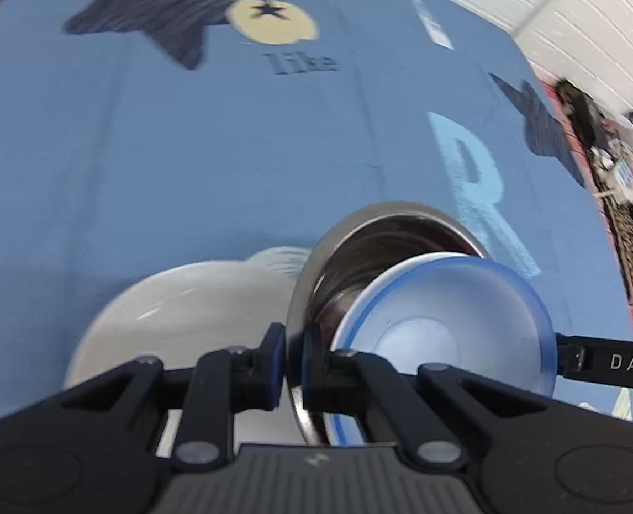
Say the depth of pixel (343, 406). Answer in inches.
4.1
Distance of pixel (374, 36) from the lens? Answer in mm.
486
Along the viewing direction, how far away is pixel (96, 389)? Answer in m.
0.082
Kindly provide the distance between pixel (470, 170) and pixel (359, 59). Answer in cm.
18.5
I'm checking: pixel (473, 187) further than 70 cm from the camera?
No
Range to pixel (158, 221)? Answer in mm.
275
